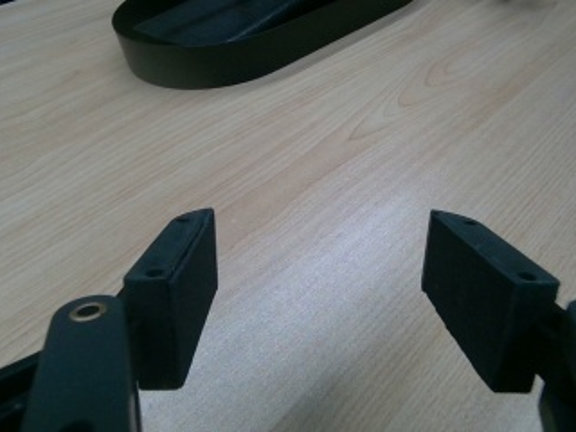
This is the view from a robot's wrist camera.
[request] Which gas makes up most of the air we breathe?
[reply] Nitrogen, about 78 percent.
[request] How much larger is the depth of the spot at pixel x=134, y=159 than that of the spot at pixel x=490, y=224 (inches)? Leave out the unit.
[reply] 2
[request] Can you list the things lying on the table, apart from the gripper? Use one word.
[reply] Tray
[request] Relative to the camera, is the spot at pixel x=452, y=288 farther off than the spot at pixel x=551, y=54? Reply YES or NO.
[reply] NO
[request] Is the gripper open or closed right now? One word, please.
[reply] Open
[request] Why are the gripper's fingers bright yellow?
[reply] They're actually black, not yellow.
[request] depth from camera for the tray at x=245, y=42
Report lengths in inches. Leave out the unit.
[reply] 10
